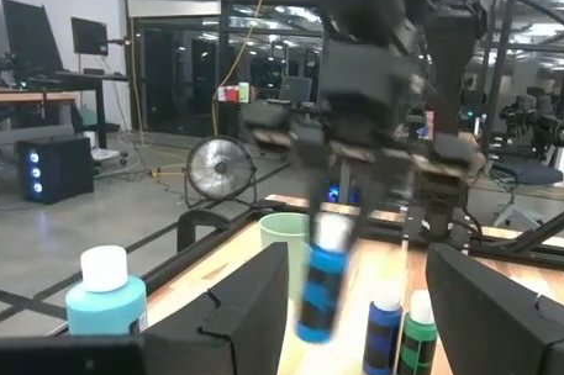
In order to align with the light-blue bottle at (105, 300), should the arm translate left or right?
Left

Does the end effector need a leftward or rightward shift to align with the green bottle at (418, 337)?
Right

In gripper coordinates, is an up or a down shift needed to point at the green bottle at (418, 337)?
Down

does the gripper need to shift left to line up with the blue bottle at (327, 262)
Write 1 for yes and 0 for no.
1

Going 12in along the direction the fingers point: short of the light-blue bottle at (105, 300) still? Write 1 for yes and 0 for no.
0

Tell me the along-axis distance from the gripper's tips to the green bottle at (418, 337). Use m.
~0.209m

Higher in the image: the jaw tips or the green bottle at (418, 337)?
The jaw tips

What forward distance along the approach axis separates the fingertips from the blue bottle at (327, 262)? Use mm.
~161mm

